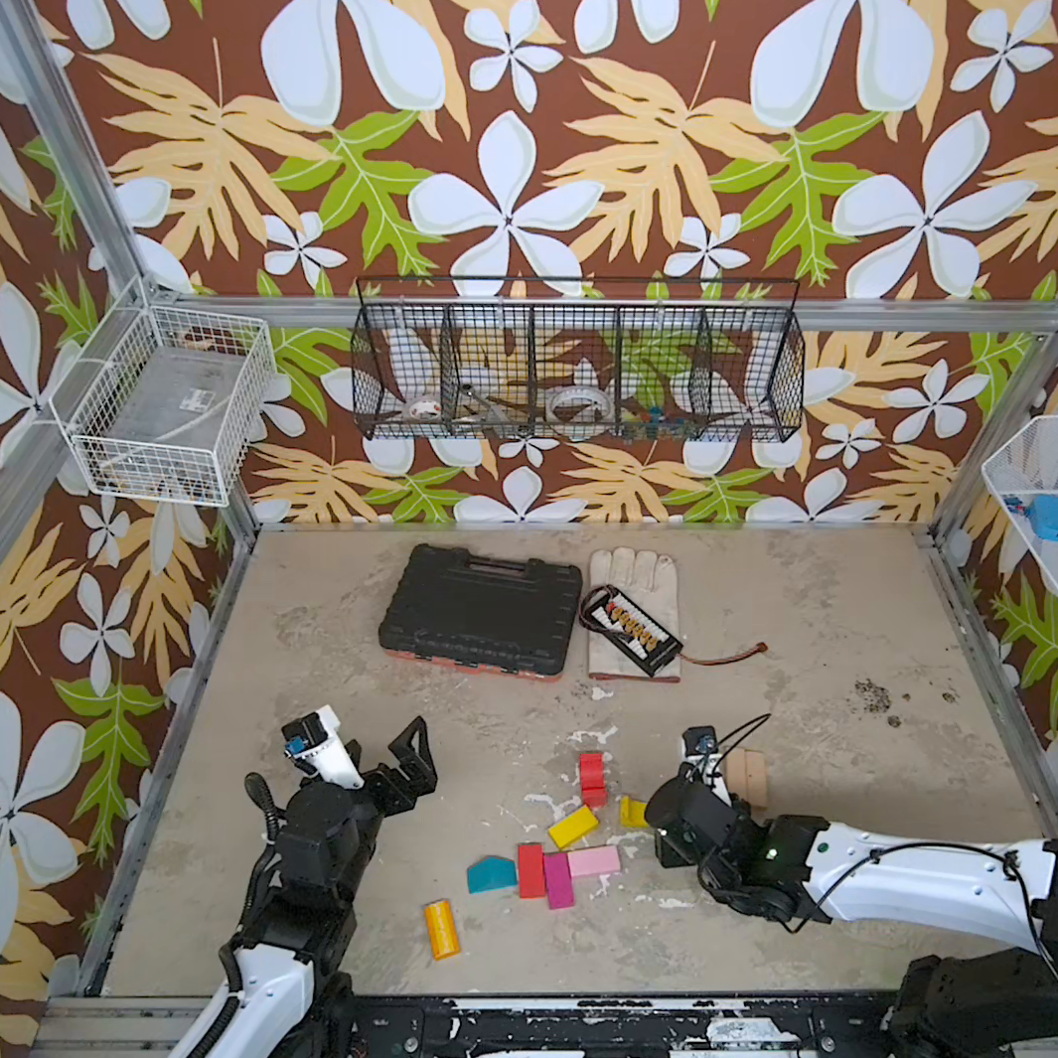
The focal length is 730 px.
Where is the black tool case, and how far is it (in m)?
(521, 616), 1.062 m
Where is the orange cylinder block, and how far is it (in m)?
(443, 926), 0.820 m
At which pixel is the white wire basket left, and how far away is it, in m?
(169, 415), 0.864 m
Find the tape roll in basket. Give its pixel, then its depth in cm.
(574, 402), 100.1 cm
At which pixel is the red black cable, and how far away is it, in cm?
(762, 648), 106.7 cm
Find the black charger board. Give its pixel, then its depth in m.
(609, 612), 1.068 m
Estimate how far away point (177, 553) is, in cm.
105.2
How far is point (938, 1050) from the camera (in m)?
0.65
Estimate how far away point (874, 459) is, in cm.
115.7
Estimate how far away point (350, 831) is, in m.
0.66
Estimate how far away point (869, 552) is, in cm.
121.2
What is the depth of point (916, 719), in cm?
100.3
